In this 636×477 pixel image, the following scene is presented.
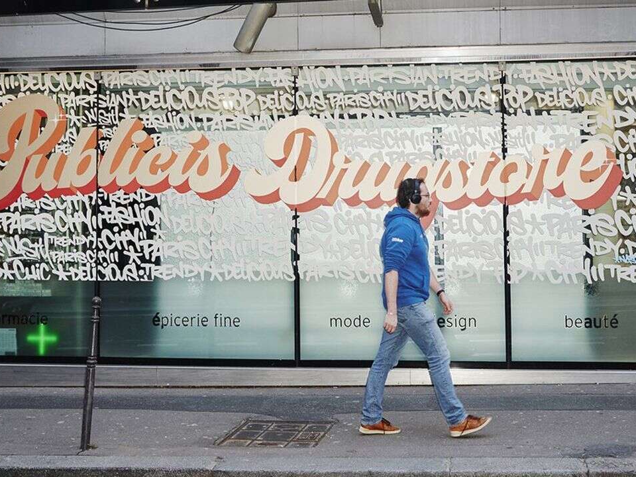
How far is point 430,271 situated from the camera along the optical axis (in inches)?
296

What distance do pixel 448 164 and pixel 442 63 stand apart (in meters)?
1.08

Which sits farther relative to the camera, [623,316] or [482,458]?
[623,316]

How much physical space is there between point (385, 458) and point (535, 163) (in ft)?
14.2

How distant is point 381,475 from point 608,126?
5113 mm

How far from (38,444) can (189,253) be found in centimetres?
334

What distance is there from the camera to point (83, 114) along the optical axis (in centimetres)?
1034

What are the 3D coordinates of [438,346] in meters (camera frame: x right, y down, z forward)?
(0.96, 0.86, 7.31)

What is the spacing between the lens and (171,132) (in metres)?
10.3

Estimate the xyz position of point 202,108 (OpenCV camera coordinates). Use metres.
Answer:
(-1.28, -1.45, 10.21)

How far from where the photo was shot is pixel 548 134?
986 centimetres

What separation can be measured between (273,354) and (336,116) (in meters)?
2.71

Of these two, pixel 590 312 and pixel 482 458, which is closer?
pixel 482 458

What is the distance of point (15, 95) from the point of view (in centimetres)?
1045

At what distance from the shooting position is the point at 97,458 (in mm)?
6869

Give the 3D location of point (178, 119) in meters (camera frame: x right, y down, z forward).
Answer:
(-1.55, -1.33, 10.24)

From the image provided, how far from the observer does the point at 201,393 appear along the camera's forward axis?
9804mm

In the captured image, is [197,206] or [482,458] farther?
[197,206]

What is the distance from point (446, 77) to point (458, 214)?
4.83 feet

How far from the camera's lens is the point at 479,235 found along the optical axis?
989 cm

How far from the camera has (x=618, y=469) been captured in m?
6.38
